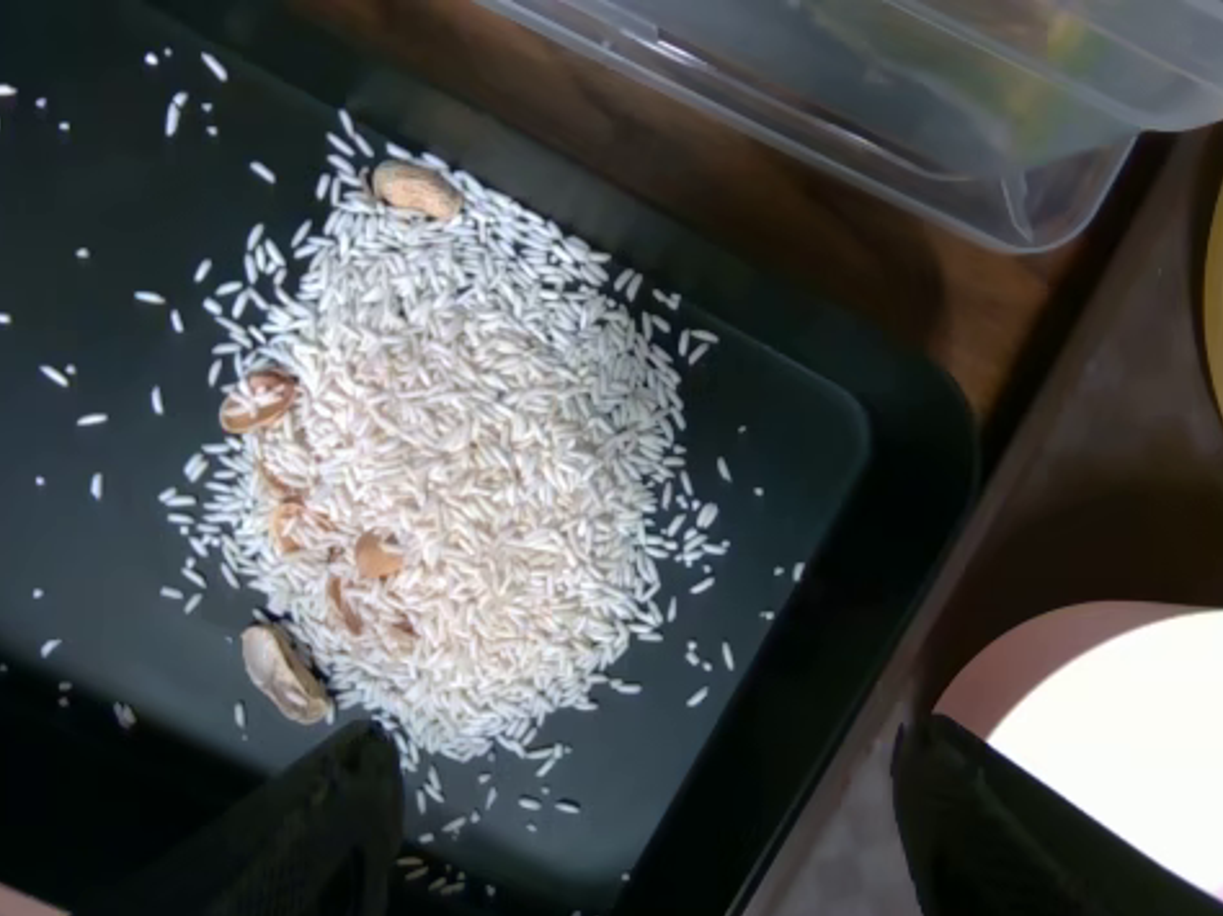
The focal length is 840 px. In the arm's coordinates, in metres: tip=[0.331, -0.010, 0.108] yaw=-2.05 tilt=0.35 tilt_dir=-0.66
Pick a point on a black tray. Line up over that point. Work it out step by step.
Black tray: pixel (6, 777)
Going straight down, the gripper lands at: (606, 554)
Gap right in the picture ≈ -0.140 m
Gap up in the picture ≈ -0.050 m
Picture right, in the arm's axes = (cos(yaw), sin(yaw)) = (cos(-2.05), sin(-2.05)) = (-0.461, -0.887)
Picture up, in the arm's axes = (-sin(yaw), cos(yaw)) = (0.887, -0.461)
Move = gap right · picture right + gap up · picture up = -0.140 · (-0.461, -0.887) + (-0.050) · (0.887, -0.461) = (0.020, 0.147) m
Goal = tip + move = (0.331, -0.010) + (0.020, 0.147) = (0.351, 0.137) m
Distance to move = √(0.020² + 0.147²) = 0.148 m
Lined up to begin with (within 0.02 m)? 0.148 ≥ 0.02, so no
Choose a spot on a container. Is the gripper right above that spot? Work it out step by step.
Container: pixel (971, 104)
Going straight down, the gripper lands at: (606, 554)
Gap right in the picture ≈ 0.078 m
Gap up in the picture ≈ 0.104 m
Picture right, in the arm's axes = (cos(yaw), sin(yaw)) = (cos(-2.05), sin(-2.05)) = (-0.461, -0.887)
Picture up, in the arm's axes = (-sin(yaw), cos(yaw)) = (0.887, -0.461)
Move = gap right · picture right + gap up · picture up = 0.078 · (-0.461, -0.887) + 0.104 · (0.887, -0.461) = (0.056, -0.117) m
Goal = tip + move = (0.331, -0.010) + (0.056, -0.117) = (0.387, -0.127) m
Distance to move = √(0.056² + (-0.117)²) = 0.130 m
Lined up (within 0.02 m)? 0.130 ≥ 0.02, so no
